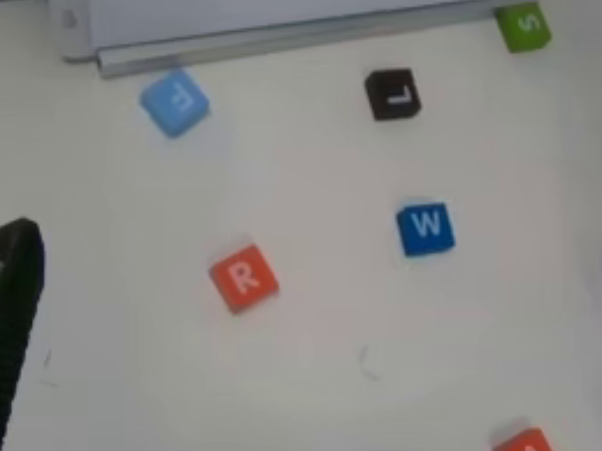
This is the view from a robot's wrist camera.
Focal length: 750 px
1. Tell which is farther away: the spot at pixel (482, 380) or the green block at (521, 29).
The green block at (521, 29) is further.
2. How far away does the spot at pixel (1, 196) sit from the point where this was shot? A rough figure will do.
About 42 cm from the camera.
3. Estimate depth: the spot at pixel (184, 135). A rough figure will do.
It's roughly 47 cm from the lens.
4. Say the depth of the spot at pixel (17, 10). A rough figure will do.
It's about 46 cm away.
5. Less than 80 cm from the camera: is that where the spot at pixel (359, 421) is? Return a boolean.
True
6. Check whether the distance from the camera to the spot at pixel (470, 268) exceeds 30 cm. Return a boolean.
True
